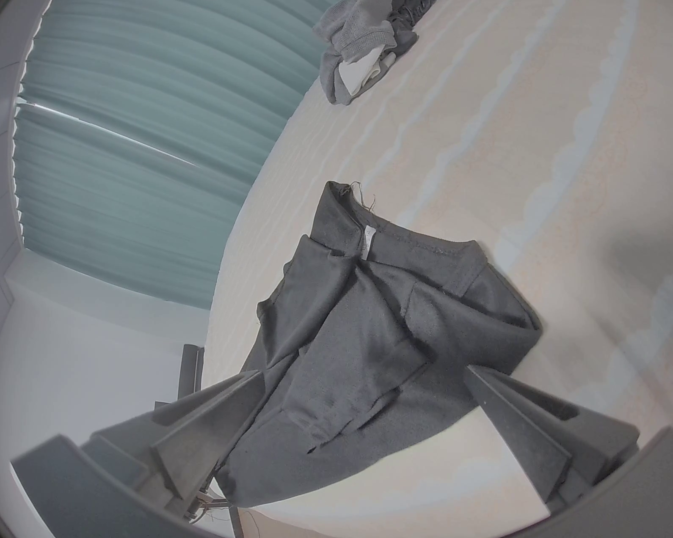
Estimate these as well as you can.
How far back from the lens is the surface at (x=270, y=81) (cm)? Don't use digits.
One hundred twelve centimetres
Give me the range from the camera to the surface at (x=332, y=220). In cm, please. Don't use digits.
Twenty-two centimetres
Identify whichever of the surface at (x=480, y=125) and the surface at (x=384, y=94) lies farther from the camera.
The surface at (x=384, y=94)
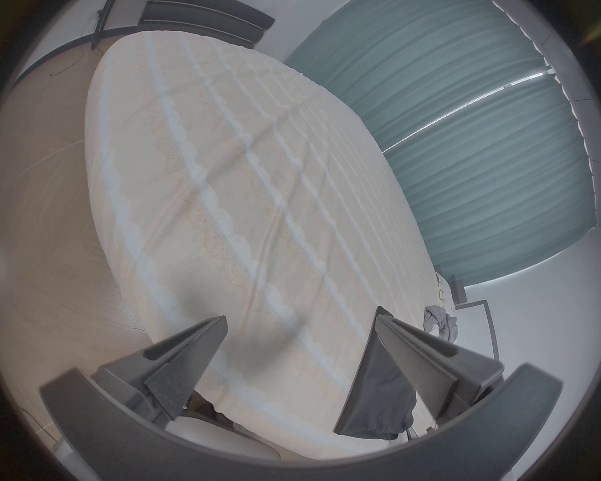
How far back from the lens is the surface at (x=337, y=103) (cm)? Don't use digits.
Seventy-one centimetres
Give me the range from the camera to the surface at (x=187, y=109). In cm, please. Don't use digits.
Thirteen centimetres
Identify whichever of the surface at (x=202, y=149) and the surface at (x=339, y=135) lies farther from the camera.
The surface at (x=339, y=135)
